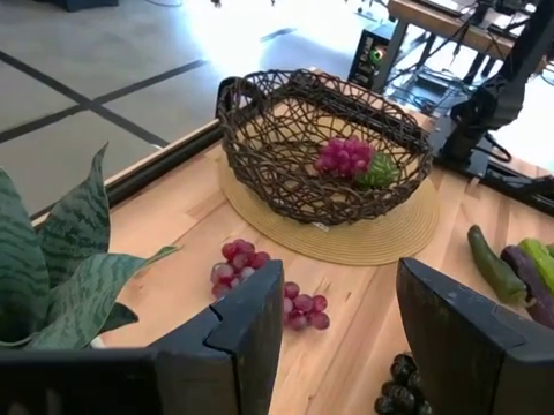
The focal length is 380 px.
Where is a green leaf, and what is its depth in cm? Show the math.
Location: (75, 231)
Edges: (46, 218), (109, 215)
Size in pixels = sqrt((109 - 46)^2 + (218 - 215)^2) = 63 px
Real size ≈ 3.9 cm
Distance from the camera = focal length * real size / size in pixels = 380 * 3.9 / 63 = 23.5 cm
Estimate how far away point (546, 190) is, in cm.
68.7
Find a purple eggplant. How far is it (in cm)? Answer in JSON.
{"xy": [545, 310], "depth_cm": 48.0}
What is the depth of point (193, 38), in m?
2.982
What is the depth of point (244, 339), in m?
0.062
